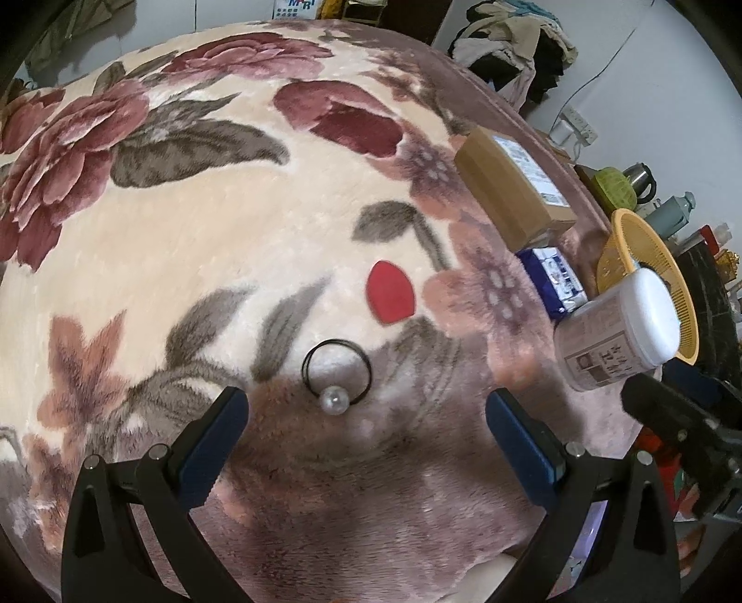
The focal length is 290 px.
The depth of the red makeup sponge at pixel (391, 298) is 9.2in.
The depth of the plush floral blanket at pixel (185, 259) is 8.7in.
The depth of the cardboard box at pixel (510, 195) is 12.1in.
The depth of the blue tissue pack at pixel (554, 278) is 11.9in.
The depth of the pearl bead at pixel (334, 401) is 8.2in.
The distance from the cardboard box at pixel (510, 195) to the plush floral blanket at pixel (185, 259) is 14.6in.
